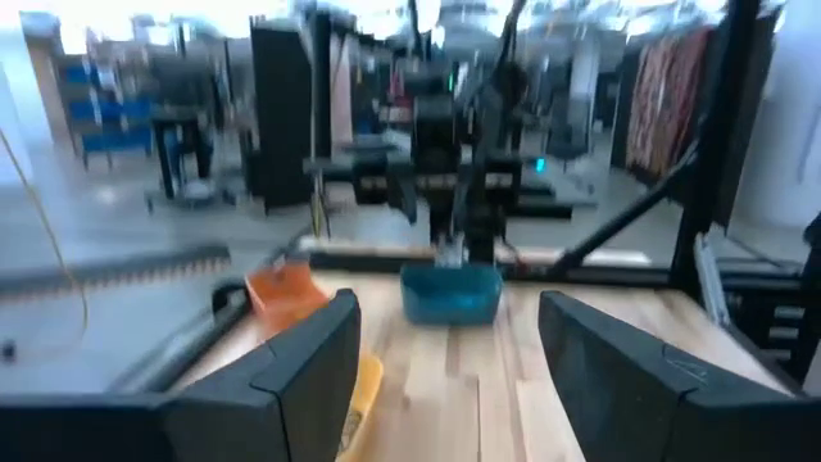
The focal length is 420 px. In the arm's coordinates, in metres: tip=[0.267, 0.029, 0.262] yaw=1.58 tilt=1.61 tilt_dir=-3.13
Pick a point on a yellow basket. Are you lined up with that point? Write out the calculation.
Yellow basket: pixel (368, 376)
Spot straight below the gripper: below the picture
Error right in the picture ≈ -0.056 m
Error up in the picture ≈ 0.284 m
Picture right, in the arm's axes = (cos(yaw), sin(yaw)) = (cos(1.58), sin(1.58)) = (-0.009, 1.000)
Picture up, in the arm's axes = (-sin(yaw), cos(yaw)) = (-1.000, -0.009)
Move = error right × picture right + error up × picture up = -0.056 × (-0.009, 1.000) + 0.284 × (-1.000, -0.009) = (-0.283, -0.059) m
Goal = tip + move = (0.267, 0.029) + (-0.283, -0.059) = (-0.016, -0.030) m
Distance to move = √((-0.283)² + (-0.059)²) = 0.289 m
Lined up (within 0.02 m)? 0.289 ≥ 0.02, so no
